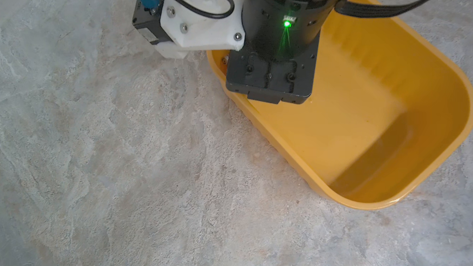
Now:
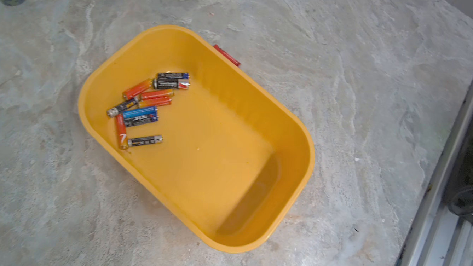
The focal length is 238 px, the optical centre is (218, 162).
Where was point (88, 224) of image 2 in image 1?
[195, 165]
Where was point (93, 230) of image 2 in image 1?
[199, 171]
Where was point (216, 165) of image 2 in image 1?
[324, 124]
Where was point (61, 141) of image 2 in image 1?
[175, 87]
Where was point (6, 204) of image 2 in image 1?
[131, 138]
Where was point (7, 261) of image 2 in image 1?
[130, 185]
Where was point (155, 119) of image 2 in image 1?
hidden
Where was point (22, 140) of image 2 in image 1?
[144, 83]
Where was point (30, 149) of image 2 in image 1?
[150, 92]
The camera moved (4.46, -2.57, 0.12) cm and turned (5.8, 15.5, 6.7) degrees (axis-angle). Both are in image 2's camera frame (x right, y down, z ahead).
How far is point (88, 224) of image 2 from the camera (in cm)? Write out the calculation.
In image 1: (195, 165)
Lens distortion: small
Corrected for the turn = (195, 165) rotated by (-5.8, -15.5, -6.7) degrees = (128, 197)
Disparity in x = 128 − 88 = 40 px
Pixels from centre = 128 − 218 = -90 px
Depth = (focal length × move right − pixels from centre × move ahead) ÷ disparity = (238 × 4.46 − (-90) × 0.12) ÷ 40 = (1061.48 − (-10.8)) ÷ 40 = 1072.28 ÷ 40 = 26.8 cm
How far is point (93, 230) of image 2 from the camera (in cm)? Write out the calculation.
In image 1: (199, 171)
Lens distortion: small
Corrected for the turn = (199, 171) rotated by (-5.8, -15.5, -6.7) degrees = (133, 203)
Disparity in x = 133 − 93 = 40 px
Pixels from centre = 133 − 218 = -85 px
Depth = (focal length × move right − pixels from centre × move ahead) ÷ disparity = (238 × 4.46 − (-85) × 0.12) ÷ 40 = (1061.48 − (-10.2)) ÷ 40 = 1071.68 ÷ 40 = 26.8 cm
